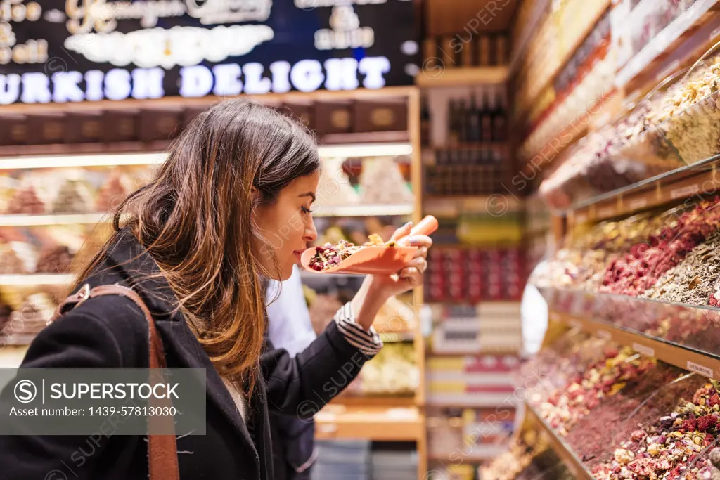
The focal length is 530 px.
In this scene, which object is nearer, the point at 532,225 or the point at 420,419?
the point at 420,419

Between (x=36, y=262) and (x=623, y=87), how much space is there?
3.74m

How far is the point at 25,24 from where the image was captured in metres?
4.00

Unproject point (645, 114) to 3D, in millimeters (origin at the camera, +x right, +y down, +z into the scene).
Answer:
(811, -356, 1504)

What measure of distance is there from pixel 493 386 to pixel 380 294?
310 cm

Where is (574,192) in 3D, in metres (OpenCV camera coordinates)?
(0.82, -0.18, 2.02)

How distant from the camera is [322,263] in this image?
1.50 m

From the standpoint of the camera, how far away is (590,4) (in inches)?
94.7

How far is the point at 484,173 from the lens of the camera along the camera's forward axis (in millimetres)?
4344

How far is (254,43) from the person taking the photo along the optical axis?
3852 millimetres

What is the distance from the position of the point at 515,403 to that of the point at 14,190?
13.3ft

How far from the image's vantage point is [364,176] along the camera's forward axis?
3715 mm

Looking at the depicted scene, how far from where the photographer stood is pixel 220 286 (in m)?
1.13

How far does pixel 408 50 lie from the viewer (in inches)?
148

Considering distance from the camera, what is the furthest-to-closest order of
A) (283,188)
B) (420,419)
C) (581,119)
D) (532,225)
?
1. (532,225)
2. (420,419)
3. (581,119)
4. (283,188)

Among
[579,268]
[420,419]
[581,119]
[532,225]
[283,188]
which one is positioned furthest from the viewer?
[532,225]

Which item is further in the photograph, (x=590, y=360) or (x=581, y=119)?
(x=581, y=119)

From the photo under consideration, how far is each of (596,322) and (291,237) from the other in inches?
40.1

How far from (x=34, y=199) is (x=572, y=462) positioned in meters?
3.77

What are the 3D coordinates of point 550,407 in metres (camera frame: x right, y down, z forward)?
(0.68, 0.60, 1.88)

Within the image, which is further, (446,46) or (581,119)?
(446,46)

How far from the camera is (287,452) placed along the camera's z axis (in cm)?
216

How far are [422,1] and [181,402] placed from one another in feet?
13.9
